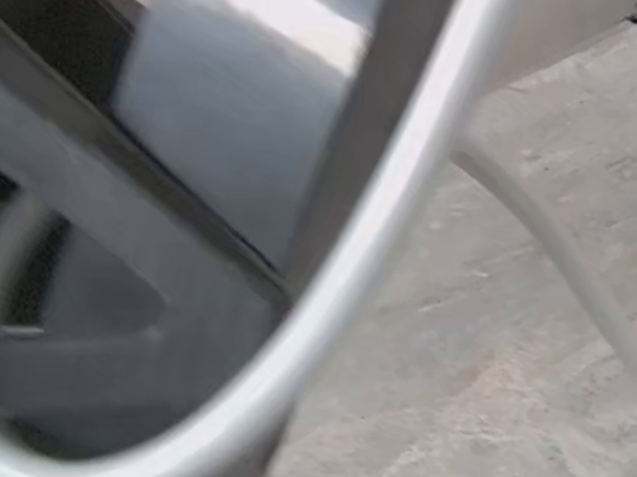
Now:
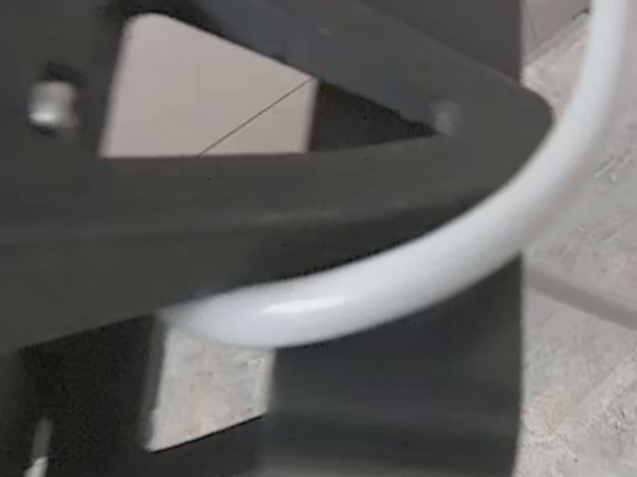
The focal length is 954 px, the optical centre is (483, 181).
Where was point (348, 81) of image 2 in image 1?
moved
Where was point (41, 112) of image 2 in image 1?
moved
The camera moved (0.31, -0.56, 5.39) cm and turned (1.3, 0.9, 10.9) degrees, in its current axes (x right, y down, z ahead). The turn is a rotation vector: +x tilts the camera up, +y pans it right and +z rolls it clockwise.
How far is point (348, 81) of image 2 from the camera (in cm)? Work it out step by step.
Same point in image 1: it moved, so can't triangulate
Estimated depth ≈ 13.7 cm
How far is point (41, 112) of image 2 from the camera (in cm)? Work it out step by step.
Same point in image 1: it moved, so can't triangulate
Estimated depth ≈ 10.6 cm
